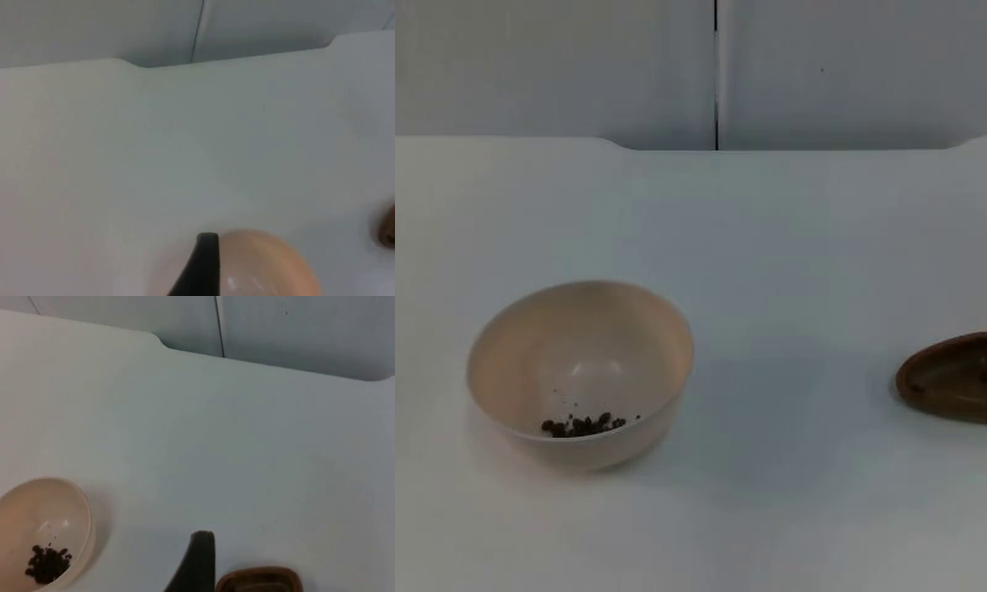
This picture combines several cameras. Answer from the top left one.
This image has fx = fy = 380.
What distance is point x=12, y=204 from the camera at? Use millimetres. Close to 448 mm.
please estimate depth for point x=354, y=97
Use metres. 0.647 m from the camera.
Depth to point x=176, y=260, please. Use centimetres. Estimated at 44.7 cm.
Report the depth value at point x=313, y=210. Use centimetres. Roughly 51.8 cm.
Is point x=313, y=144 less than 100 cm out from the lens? Yes.
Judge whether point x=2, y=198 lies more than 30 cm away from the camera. Yes.
